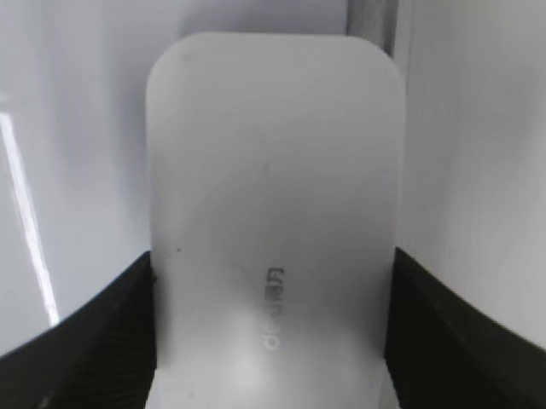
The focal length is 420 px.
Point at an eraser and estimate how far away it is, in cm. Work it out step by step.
Position in the image: (273, 221)
Edge pixels: (151, 220), (396, 220)
Size in pixels = 396 - 151 = 245 px
True size ≈ 5.8 cm
Distance = focal length · true size / size in pixels = 420 · 5.8 / 245 = 9.9 cm
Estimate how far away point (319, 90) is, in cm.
9.3
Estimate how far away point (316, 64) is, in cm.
9.3
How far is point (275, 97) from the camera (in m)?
0.093
